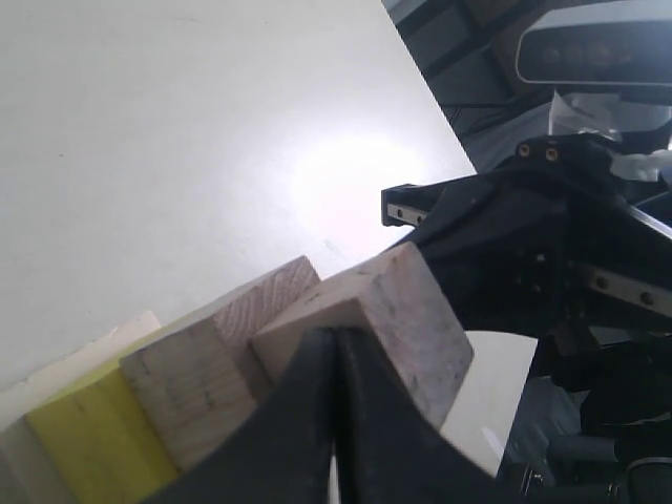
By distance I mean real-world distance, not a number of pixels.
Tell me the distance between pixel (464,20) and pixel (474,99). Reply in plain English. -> It's about 0.59 meters.
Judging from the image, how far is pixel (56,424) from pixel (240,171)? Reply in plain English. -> My estimate is 0.29 meters.
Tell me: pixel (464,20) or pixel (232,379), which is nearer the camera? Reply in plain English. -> Pixel (232,379) is closer to the camera.
